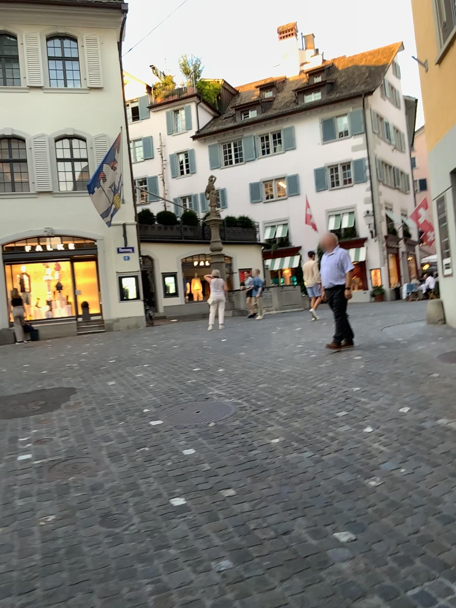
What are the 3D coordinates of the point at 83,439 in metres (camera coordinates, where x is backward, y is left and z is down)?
(-4.12, 1.17, 1.15)

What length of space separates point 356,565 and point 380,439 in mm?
1524

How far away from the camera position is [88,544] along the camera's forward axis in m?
2.53

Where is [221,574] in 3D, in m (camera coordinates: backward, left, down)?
(-2.25, 0.03, 1.23)

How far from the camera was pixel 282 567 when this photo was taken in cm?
229

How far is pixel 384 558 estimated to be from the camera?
231 cm

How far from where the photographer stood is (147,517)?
9.05 ft

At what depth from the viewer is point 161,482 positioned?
319 cm

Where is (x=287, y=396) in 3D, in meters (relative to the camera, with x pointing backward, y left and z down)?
(-4.96, -0.59, 0.97)

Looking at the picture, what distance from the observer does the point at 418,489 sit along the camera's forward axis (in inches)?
115

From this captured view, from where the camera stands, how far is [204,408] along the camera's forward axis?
479 cm

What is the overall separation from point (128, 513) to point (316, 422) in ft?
6.06

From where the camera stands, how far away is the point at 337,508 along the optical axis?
2.76 metres

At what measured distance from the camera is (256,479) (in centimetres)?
316
